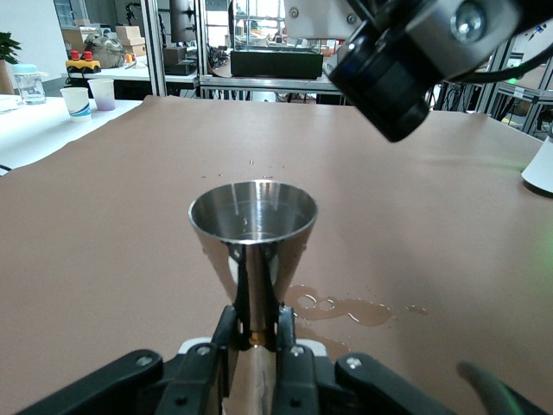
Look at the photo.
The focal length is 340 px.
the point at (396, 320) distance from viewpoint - 32.9 cm.
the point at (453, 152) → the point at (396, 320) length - 60.7 cm.
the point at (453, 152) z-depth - 79.5 cm.
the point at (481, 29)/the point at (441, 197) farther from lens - The point at (441, 197).
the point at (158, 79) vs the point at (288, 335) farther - The point at (158, 79).
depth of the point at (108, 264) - 38.5 cm.
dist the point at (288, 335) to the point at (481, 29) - 16.4 cm.
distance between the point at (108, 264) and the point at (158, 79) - 95.6 cm.
